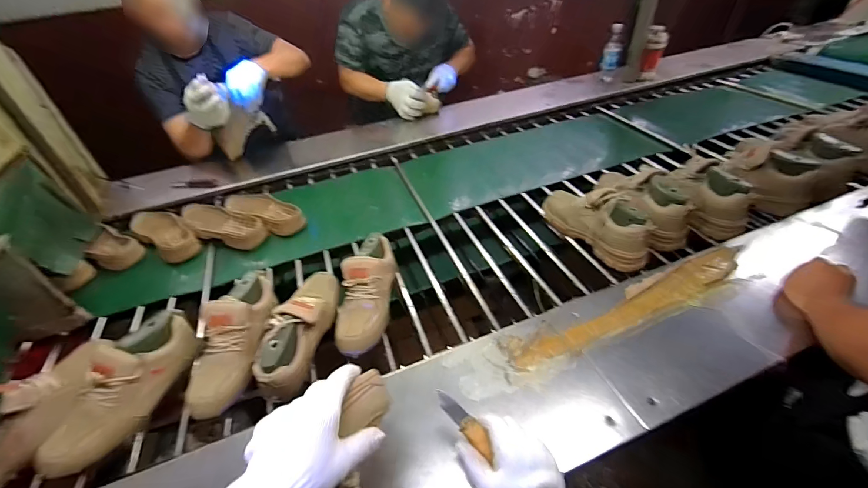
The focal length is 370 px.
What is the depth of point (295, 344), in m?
0.637
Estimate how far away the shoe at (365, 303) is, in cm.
72.7
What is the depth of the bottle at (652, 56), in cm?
146.5
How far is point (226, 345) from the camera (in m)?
0.621
